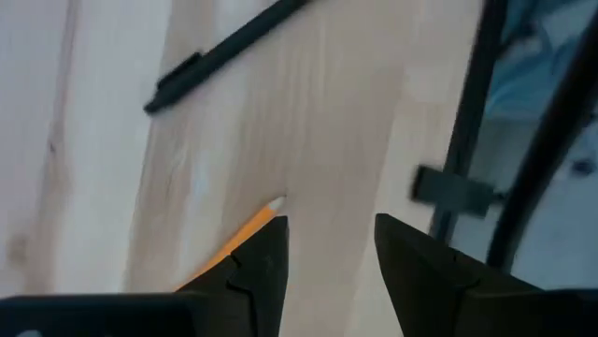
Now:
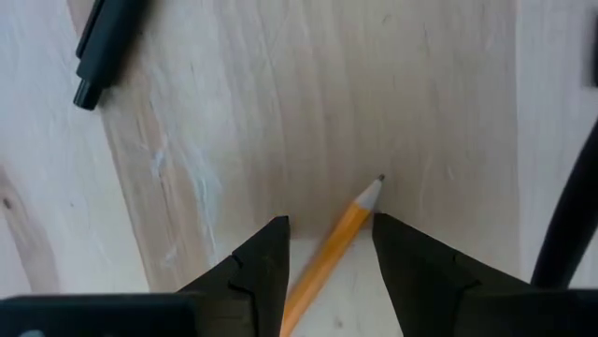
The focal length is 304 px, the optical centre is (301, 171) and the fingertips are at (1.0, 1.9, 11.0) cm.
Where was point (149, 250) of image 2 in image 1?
[142, 213]
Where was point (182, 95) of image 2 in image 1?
[208, 123]
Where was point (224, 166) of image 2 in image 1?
[215, 176]
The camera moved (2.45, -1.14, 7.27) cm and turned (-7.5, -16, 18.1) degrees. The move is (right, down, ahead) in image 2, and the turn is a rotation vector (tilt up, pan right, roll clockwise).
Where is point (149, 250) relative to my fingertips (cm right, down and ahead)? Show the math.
In image 1: (142, 213)
Lens distortion: small
With the camera's turn undone = (142, 213) rotated by (7.5, 16, -18.1) degrees = (251, 201)
Shift in x = 251 − 149 = 102 px
Pixels from centre = 251 − 301 = -50 px
Depth = (focal length × move right − pixels from centre × move ahead) / shift = (304 × 2.45 − (-50) × 7.27) / 102 = (744.8 − (-363.5)) / 102 = 1108.3 / 102 = 10.9 cm
Right of the camera = (x − centre x) × depth / focal length = (149 − 301) × 10.9 / 304 = -5.5 cm
Down from the camera = (y − centre y) × depth / focal length = (250 − 171) × 10.9 / 304 = 2.8 cm
From the fingertips = (right, down, depth) − fingertips = (-5.5, 2.8, 10.9) − (1.0, 1.9, 11.0) = (-6.5, 0.9, -0.1) cm
Between the fingers? no
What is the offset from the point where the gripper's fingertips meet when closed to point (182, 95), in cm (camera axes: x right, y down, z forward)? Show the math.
In image 1: (208, 123)
Lens distortion: small
With the camera's turn undone = (208, 123) rotated by (7.5, 16, -18.1) degrees = (277, 103)
Shift in x = 277 − 182 = 95 px
Pixels from centre = 277 − 301 = -24 px
Depth = (focal length × move right − pixels from centre × move ahead) / shift = (304 × 2.45 − (-24) × 7.27) / 95 = (744.8 − (-174.48)) / 95 = 919.28 / 95 = 9.7 cm
Right of the camera = (x − centre x) × depth / focal length = (182 − 301) × 9.7 / 304 = -3.8 cm
Down from the camera = (y − centre y) × depth / focal length = (95 − 171) × 9.7 / 304 = -2.4 cm
From the fingertips = (right, down, depth) − fingertips = (-3.8, -2.4, 9.7) − (1.0, 1.9, 11.0) = (-4.8, -4.3, -1.3) cm
Between the fingers? no
